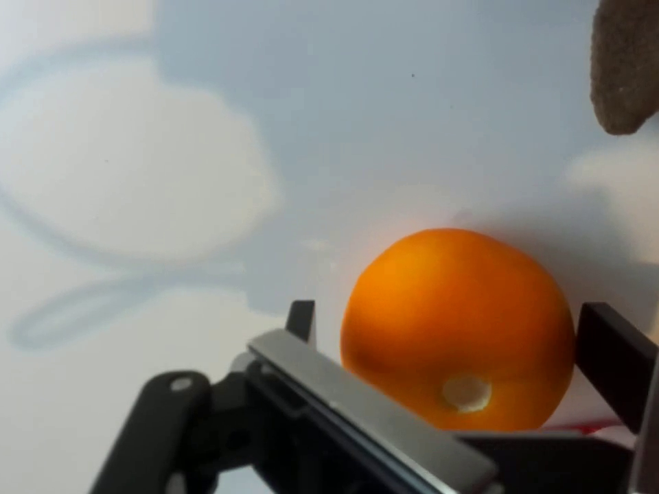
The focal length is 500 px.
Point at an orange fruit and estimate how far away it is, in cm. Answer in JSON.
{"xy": [458, 296], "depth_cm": 15.0}
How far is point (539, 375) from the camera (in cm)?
15.2
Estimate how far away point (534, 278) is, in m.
0.157
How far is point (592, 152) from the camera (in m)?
0.166
